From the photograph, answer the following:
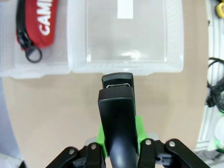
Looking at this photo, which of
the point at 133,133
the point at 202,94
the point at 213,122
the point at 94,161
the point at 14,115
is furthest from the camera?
the point at 213,122

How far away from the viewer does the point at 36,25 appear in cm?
25.5

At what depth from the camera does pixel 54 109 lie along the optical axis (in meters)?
0.373

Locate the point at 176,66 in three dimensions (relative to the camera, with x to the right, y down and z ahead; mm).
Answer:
(126, -36, 268)

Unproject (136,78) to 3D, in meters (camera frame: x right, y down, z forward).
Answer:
(0.057, -0.014, 0.342)

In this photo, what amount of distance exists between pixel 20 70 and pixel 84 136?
244 millimetres

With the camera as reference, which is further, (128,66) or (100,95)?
(128,66)

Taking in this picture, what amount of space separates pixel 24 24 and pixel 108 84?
222mm

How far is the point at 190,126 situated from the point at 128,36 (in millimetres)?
294

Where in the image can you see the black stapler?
(118,128)

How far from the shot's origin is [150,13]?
30.5 centimetres

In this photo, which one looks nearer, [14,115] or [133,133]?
[133,133]

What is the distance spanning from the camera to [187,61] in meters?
0.325

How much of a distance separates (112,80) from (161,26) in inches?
9.65

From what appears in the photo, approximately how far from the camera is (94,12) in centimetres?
31.2

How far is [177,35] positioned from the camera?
0.260 m

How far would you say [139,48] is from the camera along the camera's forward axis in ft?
1.064

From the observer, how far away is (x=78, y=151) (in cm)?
10.3
